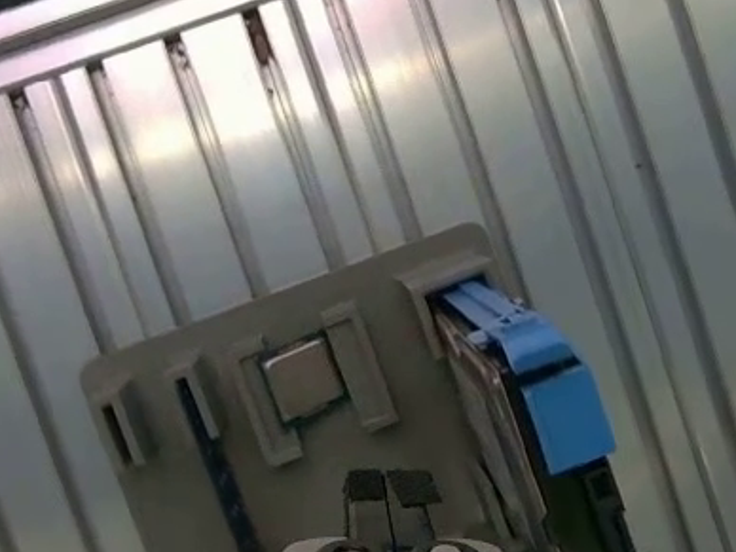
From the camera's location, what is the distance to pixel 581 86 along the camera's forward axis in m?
0.370

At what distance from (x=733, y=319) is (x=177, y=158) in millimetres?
287

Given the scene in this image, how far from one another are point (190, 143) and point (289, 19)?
77 millimetres

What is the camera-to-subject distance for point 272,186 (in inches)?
14.32

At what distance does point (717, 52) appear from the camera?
371 millimetres

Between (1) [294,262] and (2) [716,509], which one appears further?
(2) [716,509]

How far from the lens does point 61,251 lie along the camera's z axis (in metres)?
0.360

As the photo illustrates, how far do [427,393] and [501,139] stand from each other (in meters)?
0.129

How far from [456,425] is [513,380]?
16.0 centimetres

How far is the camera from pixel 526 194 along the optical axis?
373 mm

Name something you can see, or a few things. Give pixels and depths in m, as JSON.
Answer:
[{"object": "small square chip", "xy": [302, 376], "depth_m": 0.357}, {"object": "holder", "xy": [209, 404], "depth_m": 0.347}]

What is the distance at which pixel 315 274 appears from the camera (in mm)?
369

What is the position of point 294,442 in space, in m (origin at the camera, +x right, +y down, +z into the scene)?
(-0.035, 0.078, 0.361)

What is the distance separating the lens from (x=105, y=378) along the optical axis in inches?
14.17

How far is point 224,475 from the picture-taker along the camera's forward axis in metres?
0.359

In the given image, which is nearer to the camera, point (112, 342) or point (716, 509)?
point (112, 342)

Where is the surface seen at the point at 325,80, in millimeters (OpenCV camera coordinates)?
(-21, -95, 359)

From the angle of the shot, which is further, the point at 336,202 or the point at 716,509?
the point at 716,509
